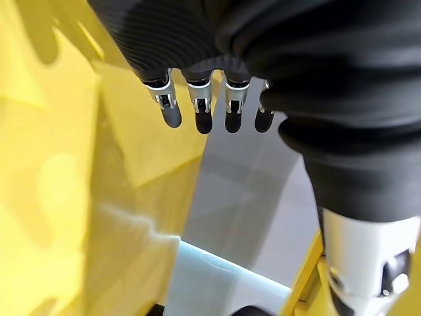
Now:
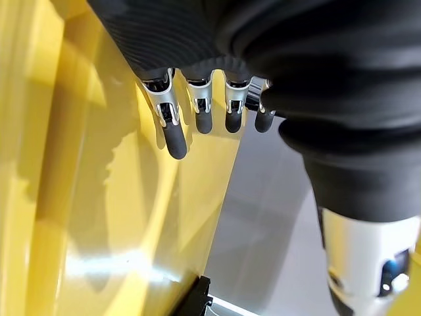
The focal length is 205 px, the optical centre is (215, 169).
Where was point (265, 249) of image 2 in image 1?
[254, 210]
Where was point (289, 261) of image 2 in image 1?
[278, 222]
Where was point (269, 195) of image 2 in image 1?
[259, 156]
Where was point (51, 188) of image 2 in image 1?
out of view
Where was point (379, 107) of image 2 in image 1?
on the gripper
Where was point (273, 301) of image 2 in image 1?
[261, 259]
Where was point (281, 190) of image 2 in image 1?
[272, 151]
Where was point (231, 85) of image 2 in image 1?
on the gripper
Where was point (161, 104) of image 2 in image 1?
moved
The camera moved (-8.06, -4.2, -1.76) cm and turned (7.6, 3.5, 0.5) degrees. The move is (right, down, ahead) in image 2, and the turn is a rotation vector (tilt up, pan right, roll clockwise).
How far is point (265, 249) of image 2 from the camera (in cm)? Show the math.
Same point in image 1: (254, 210)
Lens distortion: small
Without the rotation = (254, 210) rotated by (-7.6, -3.5, -0.5) degrees = (243, 238)
Shift in x = 243 - 265 = -22 px
Pixels from centre = 243 - 215 = 28 px
Depth = (focal length * move right - pixels from centre * move ahead) / shift = (205 * (-8.06) - 28 * (-1.76)) / (-22) = (-1652.3 - (-49.28)) / (-22) = -1603.02 / (-22) = 72.9 cm
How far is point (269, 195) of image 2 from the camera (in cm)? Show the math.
Same point in image 1: (259, 156)
Lens distortion: small
Without the rotation = (259, 156) rotated by (-7.6, -3.5, -0.5) degrees = (246, 183)
Shift in x = 246 - 269 = -23 px
Pixels from centre = 246 - 215 = 31 px
Depth = (focal length * move right - pixels from centre * move ahead) / shift = (205 * (-8.06) - 31 * (-1.76)) / (-23) = (-1652.3 - (-54.56)) / (-23) = -1597.74 / (-23) = 69.5 cm
